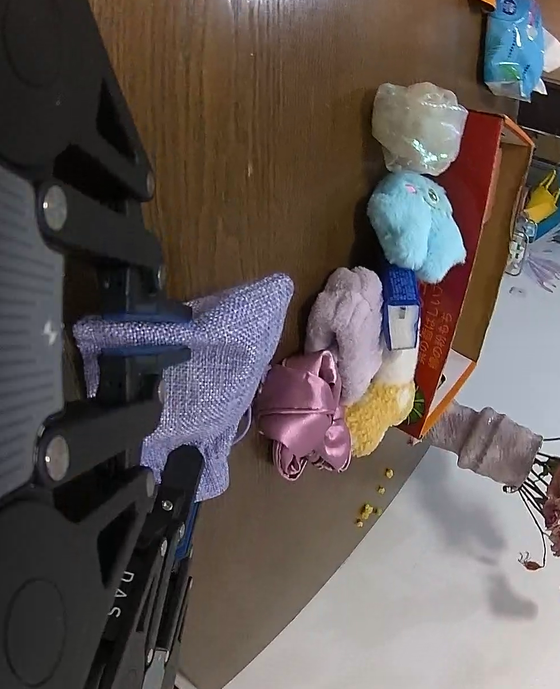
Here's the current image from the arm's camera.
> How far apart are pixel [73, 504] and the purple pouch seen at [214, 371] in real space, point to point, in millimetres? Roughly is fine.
Just about 106 millimeters.
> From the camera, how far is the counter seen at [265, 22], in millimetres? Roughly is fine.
It's 160 millimeters away.
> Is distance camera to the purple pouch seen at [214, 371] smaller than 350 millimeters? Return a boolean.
true
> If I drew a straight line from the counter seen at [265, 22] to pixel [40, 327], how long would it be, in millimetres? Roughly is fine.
Approximately 184 millimeters.
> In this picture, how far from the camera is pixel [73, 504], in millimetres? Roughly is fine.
I'd estimate 70 millimeters.
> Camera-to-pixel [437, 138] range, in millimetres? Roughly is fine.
Close to 234 millimeters.
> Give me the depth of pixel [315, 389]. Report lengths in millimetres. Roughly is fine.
Somewhere near 261 millimeters.
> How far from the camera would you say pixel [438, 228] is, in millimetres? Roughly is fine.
Roughly 291 millimeters from the viewpoint.
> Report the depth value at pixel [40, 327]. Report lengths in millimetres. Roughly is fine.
Around 57 millimeters.
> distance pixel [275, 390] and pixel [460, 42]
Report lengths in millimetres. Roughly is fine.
I'd say 385 millimeters.
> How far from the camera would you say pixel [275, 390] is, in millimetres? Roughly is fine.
That's 263 millimeters.
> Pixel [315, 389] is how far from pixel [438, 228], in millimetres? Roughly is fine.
approx 150 millimeters
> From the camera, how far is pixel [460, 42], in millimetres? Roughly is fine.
324 millimeters, roughly.
